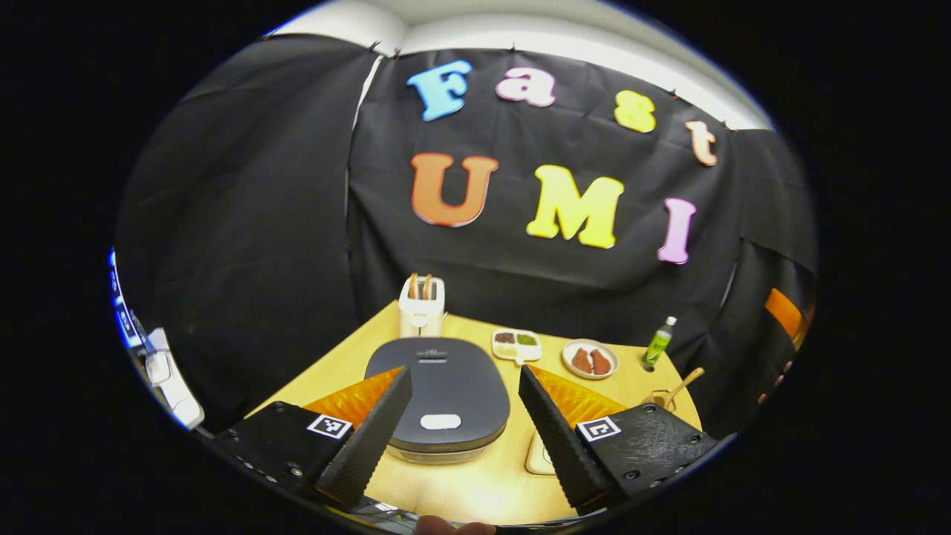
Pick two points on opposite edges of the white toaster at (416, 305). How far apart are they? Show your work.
Actual span ≈ 11.4 cm
Edge pixels: (398, 306), (444, 304)
Span in the image = sqrt((444 - 398)^2 + (306 - 304)^2) = 46 px
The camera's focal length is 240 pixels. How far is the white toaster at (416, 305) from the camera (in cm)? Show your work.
Distance from the camera = focal length * actual span / span in the image = 240 * 11.4 / 46 = 59.5 cm
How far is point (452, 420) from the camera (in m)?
0.243
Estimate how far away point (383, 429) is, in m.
0.086
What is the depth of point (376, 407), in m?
0.088
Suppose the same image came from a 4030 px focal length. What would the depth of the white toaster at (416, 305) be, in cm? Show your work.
Distance from the camera = focal length * actual span / span in the image = 4030 * 11.4 / 46 = 998.7 cm
